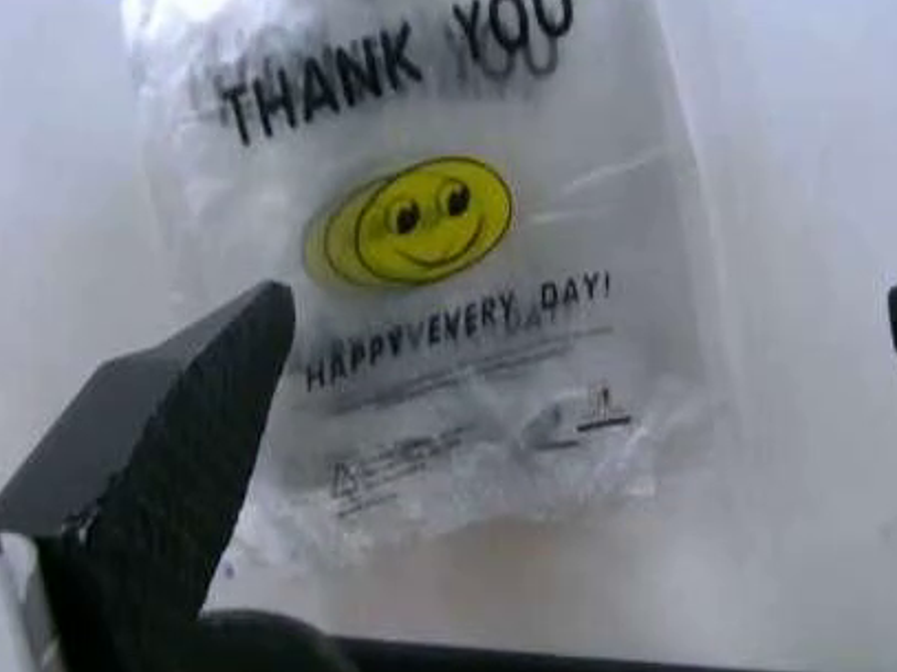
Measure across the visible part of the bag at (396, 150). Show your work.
True size ≈ 34.6 cm
Edge pixels: (154, 200), (672, 94)
Apparent size = √((672 − 154)² + (200 − 94)²) = 529 px
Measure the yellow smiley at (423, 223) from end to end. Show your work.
True size ≈ 14.1 cm
Edge pixels: (307, 266), (509, 192)
Apparent size = √((509 − 307)² + (266 − 192)²) = 215 px
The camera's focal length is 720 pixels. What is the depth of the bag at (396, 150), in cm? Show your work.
Depth = focal length × true size ÷ apparent size = 720 × 34.6 ÷ 529 = 47.1 cm
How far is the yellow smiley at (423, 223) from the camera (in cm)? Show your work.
Depth = focal length × true size ÷ apparent size = 720 × 14.1 ÷ 215 = 47.2 cm
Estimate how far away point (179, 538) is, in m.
0.09
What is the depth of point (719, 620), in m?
0.56
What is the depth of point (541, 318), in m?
0.49
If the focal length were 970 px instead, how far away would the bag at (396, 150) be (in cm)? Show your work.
Depth = focal length × true size ÷ apparent size = 970 × 34.6 ÷ 529 = 63.4 cm
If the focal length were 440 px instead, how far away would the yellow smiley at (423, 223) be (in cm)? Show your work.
Depth = focal length × true size ÷ apparent size = 440 × 14.1 ÷ 215 = 28.9 cm
